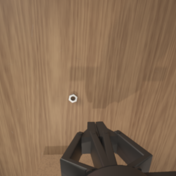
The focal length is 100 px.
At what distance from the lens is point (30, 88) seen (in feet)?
0.50

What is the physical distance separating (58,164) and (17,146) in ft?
0.30

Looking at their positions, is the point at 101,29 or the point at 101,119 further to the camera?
the point at 101,119

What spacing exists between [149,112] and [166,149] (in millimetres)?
99

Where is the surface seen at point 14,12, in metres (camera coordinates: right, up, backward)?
(-0.102, 0.105, -0.123)

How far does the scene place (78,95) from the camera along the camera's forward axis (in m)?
0.17

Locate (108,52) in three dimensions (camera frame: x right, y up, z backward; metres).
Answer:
(0.031, 0.054, -0.150)

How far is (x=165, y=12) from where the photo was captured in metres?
0.14

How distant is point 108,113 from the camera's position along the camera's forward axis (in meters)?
0.18

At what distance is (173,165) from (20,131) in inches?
13.05

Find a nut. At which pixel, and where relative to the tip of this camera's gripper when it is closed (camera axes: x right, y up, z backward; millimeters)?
(73, 100), offset (-35, 38, -23)

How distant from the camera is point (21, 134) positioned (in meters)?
0.18

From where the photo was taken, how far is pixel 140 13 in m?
0.14

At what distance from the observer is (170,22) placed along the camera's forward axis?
0.484ft

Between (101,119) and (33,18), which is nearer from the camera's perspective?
(33,18)

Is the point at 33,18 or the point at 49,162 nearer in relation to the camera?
the point at 33,18

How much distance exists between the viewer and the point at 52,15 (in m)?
0.13

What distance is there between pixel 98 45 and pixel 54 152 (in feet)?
0.73
